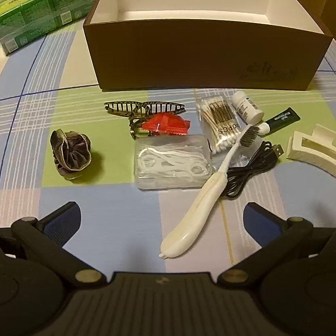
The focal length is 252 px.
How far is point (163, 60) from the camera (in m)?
0.319
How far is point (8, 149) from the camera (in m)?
0.301
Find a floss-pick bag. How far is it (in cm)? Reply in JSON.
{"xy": [173, 164], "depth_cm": 27.4}
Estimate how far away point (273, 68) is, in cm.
30.2
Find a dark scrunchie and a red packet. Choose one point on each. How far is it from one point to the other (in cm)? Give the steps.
Dark scrunchie: at (71, 154), depth ~ 26.4 cm
Red packet: at (166, 124), depth ~ 28.1 cm
Difference in the image plane ~ 11.1 cm
Depth difference = 28.1 - 26.4 = 1.7 cm
Total distance = sqrt(difference in the image plane**2 + depth difference**2) = sqrt(11.1**2 + 1.7**2) = 11.2 cm
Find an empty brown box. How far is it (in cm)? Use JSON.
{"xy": [202, 57], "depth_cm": 30.6}
